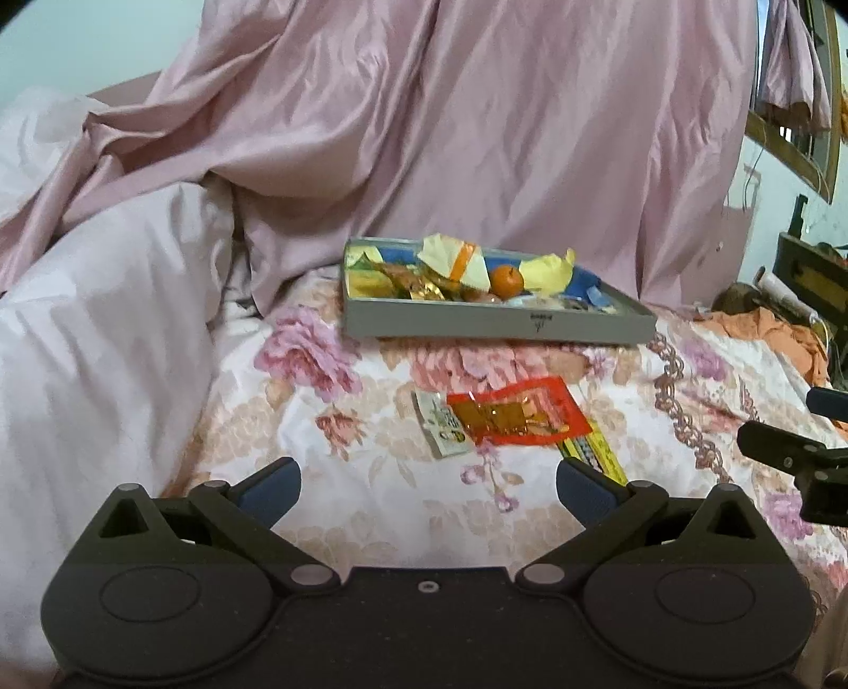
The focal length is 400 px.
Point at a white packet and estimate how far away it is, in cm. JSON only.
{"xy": [443, 424], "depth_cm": 35.4}
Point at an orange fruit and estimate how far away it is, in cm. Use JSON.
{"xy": [506, 281], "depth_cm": 38.8}
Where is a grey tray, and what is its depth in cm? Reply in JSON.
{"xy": [493, 321], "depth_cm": 35.4}
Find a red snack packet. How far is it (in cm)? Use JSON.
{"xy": [517, 416], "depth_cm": 36.7}
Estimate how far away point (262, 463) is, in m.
0.289
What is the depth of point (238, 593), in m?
0.050
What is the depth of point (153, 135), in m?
0.315
